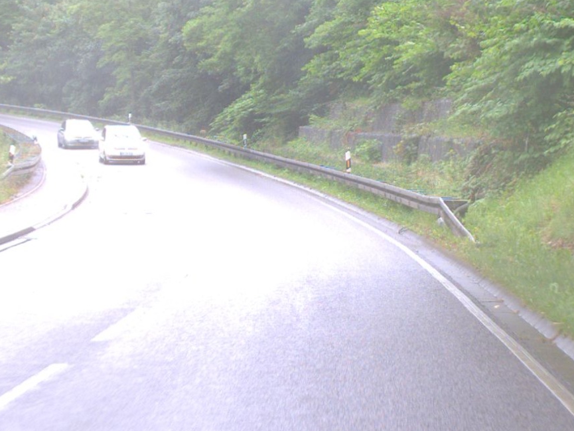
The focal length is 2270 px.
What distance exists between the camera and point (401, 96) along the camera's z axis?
235ft

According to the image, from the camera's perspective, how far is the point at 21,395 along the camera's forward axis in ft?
46.9

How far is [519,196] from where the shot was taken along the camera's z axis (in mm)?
43286

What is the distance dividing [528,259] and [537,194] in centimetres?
1335

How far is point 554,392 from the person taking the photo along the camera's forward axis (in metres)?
14.6

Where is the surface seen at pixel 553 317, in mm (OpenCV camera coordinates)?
(2466, 933, 20932)

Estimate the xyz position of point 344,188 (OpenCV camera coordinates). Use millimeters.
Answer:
(1647, -774, 65930)

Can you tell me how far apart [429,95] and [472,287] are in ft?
132

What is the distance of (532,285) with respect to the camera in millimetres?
23849

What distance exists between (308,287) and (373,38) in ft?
161

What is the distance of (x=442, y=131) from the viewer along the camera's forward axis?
191 ft

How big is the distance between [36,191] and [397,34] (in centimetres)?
1778

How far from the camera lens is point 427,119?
6494 cm

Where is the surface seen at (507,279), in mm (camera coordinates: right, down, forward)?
(2519, 724, 25878)

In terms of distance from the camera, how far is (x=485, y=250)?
103 feet

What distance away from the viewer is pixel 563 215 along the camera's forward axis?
1466 inches

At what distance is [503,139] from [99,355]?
99.0 feet
